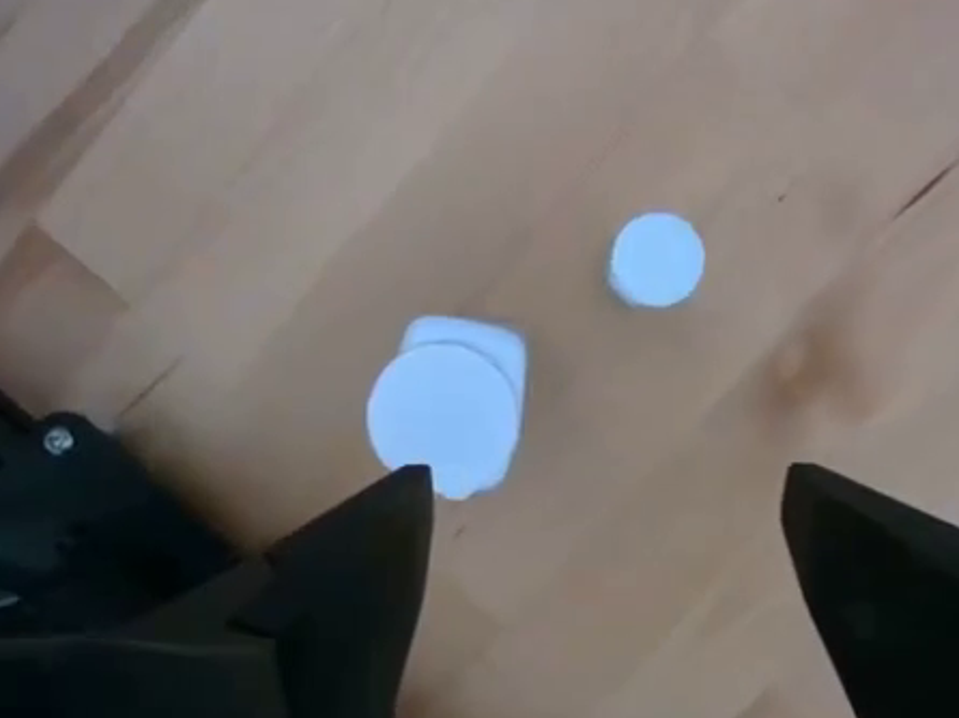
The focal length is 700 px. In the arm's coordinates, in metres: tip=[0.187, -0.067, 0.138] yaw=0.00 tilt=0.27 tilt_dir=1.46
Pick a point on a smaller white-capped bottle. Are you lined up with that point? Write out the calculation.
Smaller white-capped bottle: pixel (661, 261)
Going straight down, the gripper lands at: (555, 395)
Offset right in the image ≈ 0.027 m
Offset up in the image ≈ 0.045 m
Image right, in the arm's axes = (cos(yaw), sin(yaw)) = (cos(0.00), sin(0.00)) = (1.000, 0.000)
Image up, in the arm's axes = (-sin(yaw), cos(yaw)) = (0.000, 1.000)
Move = offset right × image right + offset up × image up = 0.027 × (1.000, 0.000) + 0.045 × (0.000, 1.000) = (0.027, 0.045) m
Goal = tip + move = (0.187, -0.067) + (0.027, 0.045) = (0.214, -0.022) m
Length of the move = √(0.027² + 0.045²) = 0.052 m
Lined up (within 0.02 m)? 0.052 ≥ 0.02, so no
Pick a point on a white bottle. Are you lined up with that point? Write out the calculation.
White bottle: pixel (450, 405)
Going straight down, the gripper lands at: (555, 395)
Offset right in the image ≈ -0.031 m
Offset up in the image ≈ 0.007 m
Image right, in the arm's axes = (cos(yaw), sin(yaw)) = (cos(0.00), sin(0.00)) = (1.000, 0.000)
Image up, in the arm's axes = (-sin(yaw), cos(yaw)) = (0.000, 1.000)
Move = offset right × image right + offset up × image up = -0.031 × (1.000, 0.000) + 0.007 × (0.000, 1.000) = (-0.031, 0.007) m
Goal = tip + move = (0.187, -0.067) + (-0.031, 0.007) = (0.156, -0.060) m
Length of the move = √((-0.031)² + 0.007²) = 0.032 m
Lined up (within 0.02 m)? 0.032 ≥ 0.02, so no
